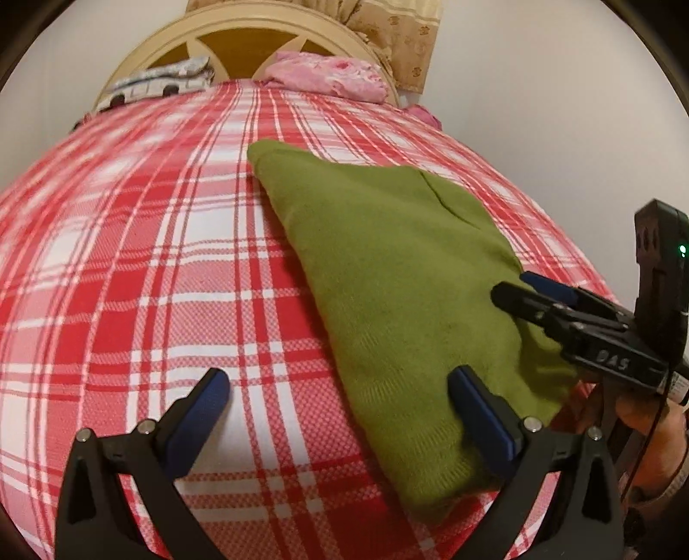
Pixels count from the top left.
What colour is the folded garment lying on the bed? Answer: The folded garment is green.
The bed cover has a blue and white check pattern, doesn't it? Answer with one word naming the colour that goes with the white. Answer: Red
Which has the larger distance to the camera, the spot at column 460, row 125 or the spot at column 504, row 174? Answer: The spot at column 460, row 125
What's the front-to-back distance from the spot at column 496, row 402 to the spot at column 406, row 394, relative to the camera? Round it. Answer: Roughly 2 cm
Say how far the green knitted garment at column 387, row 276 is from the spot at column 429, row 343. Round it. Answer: Roughly 4 cm
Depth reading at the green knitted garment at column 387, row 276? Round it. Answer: Roughly 13 cm
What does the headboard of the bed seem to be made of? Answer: Probably wood
